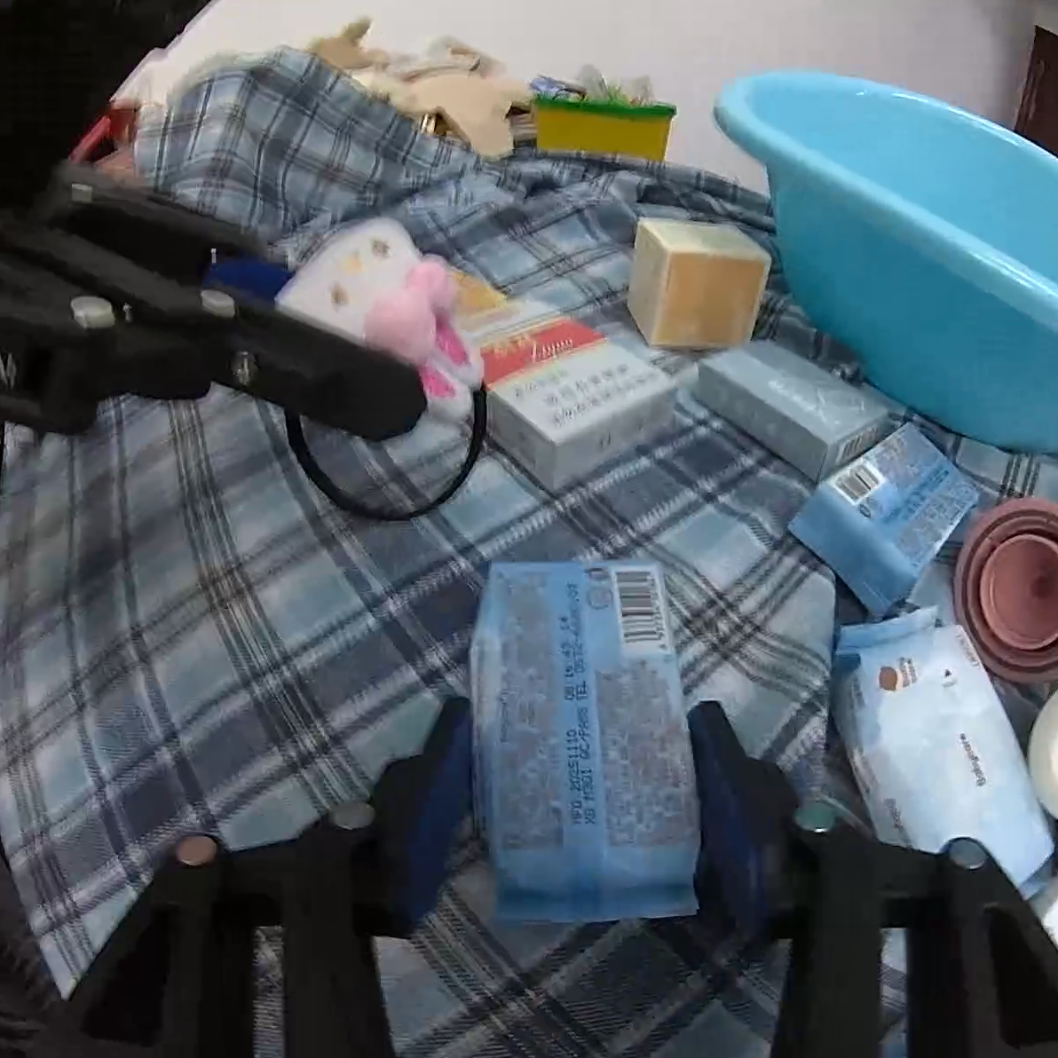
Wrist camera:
Say the depth of the blue packet seen at <882, 517>. (Unit: cm) Leave out the unit.
14.7
Can I get the width of the light-blue tissue pack seen at <581, 782>? (Unit: cm) Leave out the unit.
4.4
Depth reading at the light-blue tissue pack seen at <581, 782>? (Unit: cm) Leave out the unit.
10.2
